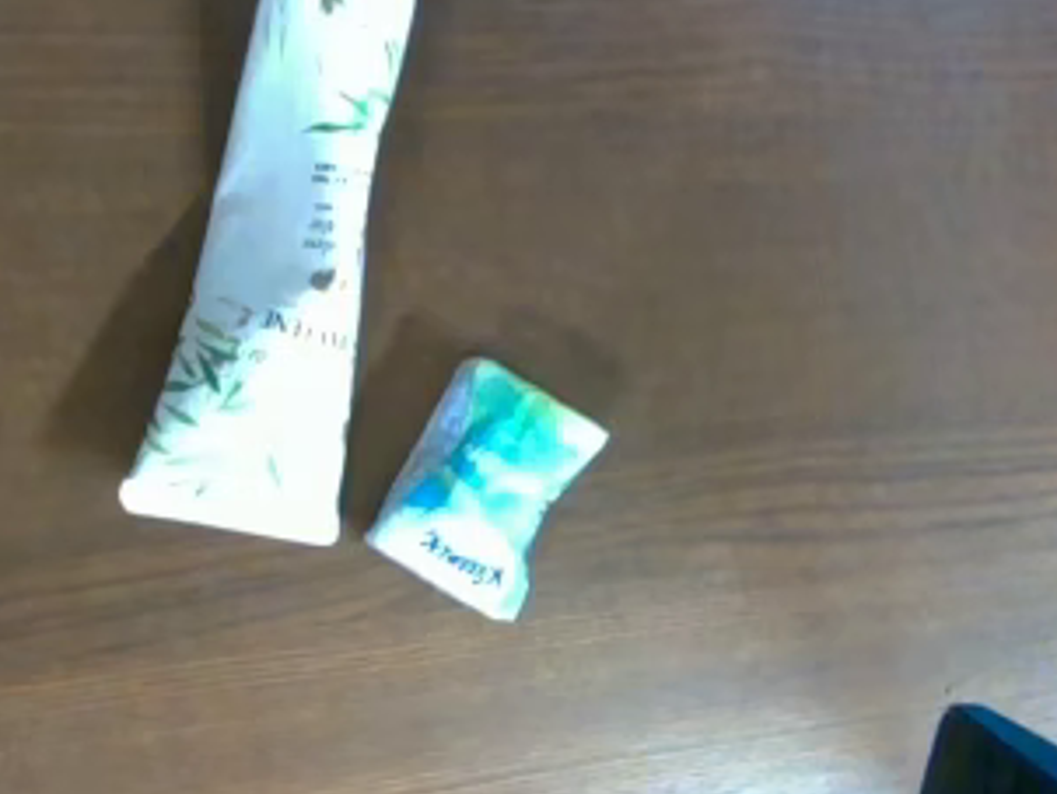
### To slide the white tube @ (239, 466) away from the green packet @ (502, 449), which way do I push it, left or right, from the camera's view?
left

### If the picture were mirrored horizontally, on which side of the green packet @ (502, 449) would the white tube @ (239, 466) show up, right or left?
right

